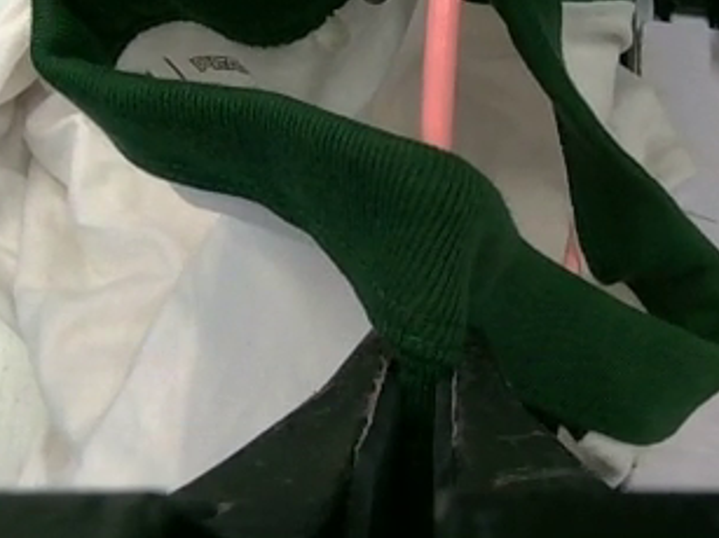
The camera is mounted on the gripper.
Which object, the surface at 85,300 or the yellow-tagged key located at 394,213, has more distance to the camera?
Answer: not in frame
From this vantage point, how far off is the surface at 303,94 in centimeters?
Answer: 15.3
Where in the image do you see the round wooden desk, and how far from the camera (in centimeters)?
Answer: not in view
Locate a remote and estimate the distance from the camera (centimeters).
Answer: can't see any remote
Where in the image do you see the green ribbed collar, and how far from the camera (in centimeters)?
Answer: 415,291, 12.3 centimetres
How far does the camera sit from the surface at 645,235 in centimeters?
Answer: 20.0
